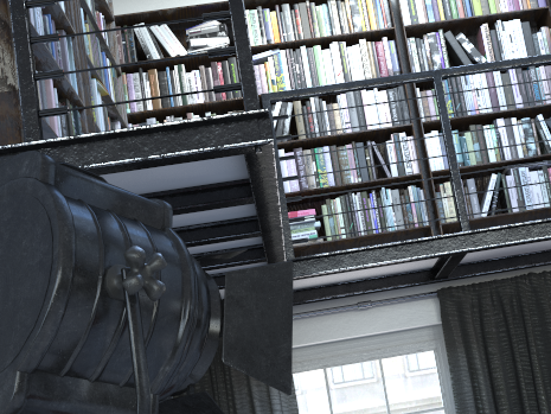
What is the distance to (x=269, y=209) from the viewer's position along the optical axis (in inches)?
138

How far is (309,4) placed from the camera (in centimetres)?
599

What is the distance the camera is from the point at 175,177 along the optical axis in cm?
325

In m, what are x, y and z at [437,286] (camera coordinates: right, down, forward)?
(0.92, 0.45, 5.86)

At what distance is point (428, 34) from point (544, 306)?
1.66 metres

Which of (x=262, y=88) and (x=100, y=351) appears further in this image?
(x=262, y=88)

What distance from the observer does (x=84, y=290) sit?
1.36m

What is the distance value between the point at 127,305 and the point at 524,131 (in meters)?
4.71

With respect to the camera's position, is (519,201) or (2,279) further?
(519,201)

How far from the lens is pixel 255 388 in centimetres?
567

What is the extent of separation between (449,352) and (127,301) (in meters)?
4.54

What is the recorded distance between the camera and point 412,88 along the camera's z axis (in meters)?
5.88

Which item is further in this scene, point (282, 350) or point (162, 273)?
point (282, 350)

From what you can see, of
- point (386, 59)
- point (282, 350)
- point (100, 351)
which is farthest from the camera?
point (386, 59)

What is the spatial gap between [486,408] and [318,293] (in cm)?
111

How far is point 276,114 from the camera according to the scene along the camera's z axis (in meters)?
5.84

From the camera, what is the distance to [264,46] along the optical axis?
592 centimetres

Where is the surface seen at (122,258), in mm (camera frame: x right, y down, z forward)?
(-202, 68, 1421)

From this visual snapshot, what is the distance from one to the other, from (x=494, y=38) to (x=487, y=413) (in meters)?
2.10

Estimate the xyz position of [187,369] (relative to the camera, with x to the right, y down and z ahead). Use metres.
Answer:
(-0.12, 0.23, 1.52)

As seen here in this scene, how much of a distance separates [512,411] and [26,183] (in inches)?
181

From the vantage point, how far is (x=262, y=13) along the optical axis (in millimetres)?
5988

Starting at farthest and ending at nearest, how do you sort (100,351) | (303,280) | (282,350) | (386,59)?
1. (386,59)
2. (303,280)
3. (282,350)
4. (100,351)
